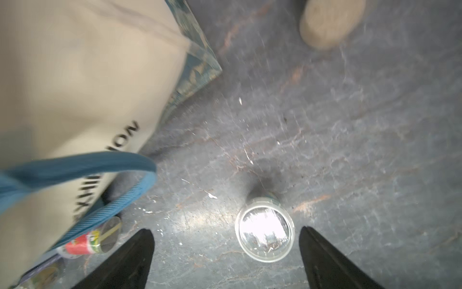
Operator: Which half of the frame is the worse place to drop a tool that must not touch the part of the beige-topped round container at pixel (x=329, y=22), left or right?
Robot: right
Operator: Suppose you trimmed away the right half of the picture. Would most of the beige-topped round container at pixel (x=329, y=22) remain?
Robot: no
